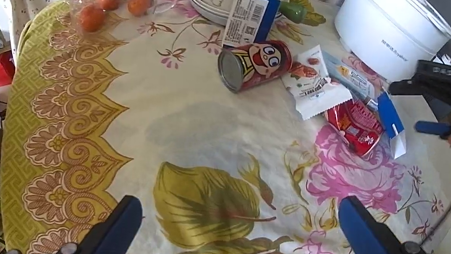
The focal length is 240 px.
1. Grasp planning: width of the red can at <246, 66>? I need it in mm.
49 millimetres
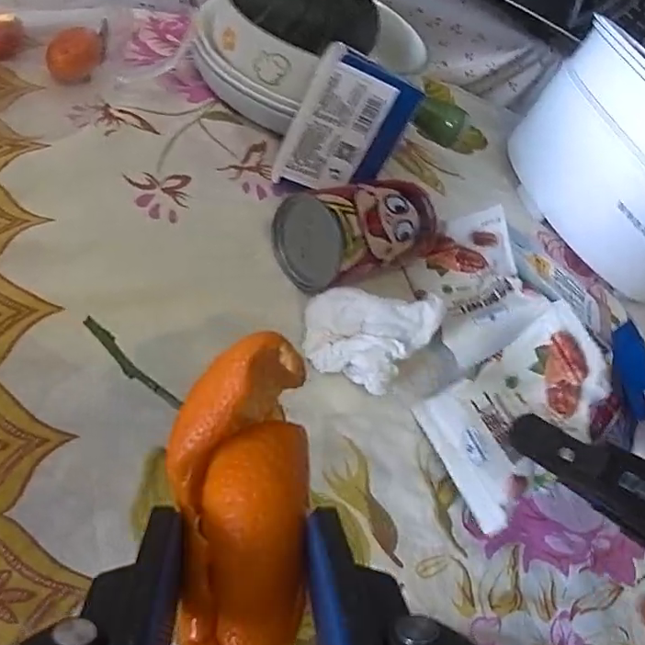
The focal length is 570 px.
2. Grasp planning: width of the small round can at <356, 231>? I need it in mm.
47 millimetres
